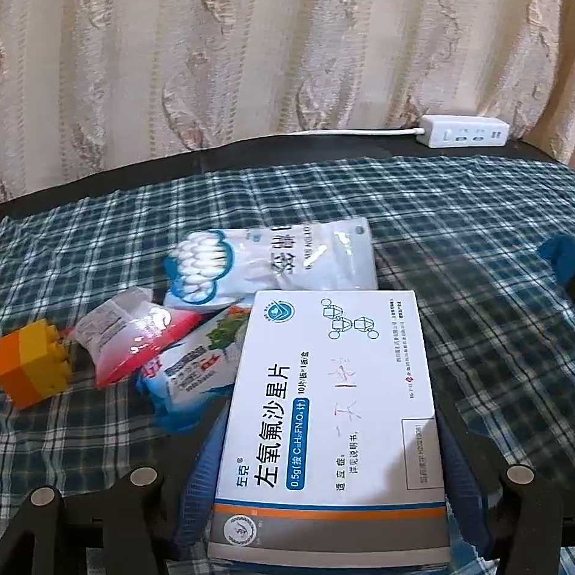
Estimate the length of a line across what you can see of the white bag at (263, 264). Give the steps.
Actual size ≈ 12.2 cm
Opposite edges: (168, 276), (372, 251)
Size in the image = √((372 - 168)² + (276 - 251)²) = 206 px
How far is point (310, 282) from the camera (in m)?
0.215
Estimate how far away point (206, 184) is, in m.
0.362
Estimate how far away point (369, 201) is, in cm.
35.3
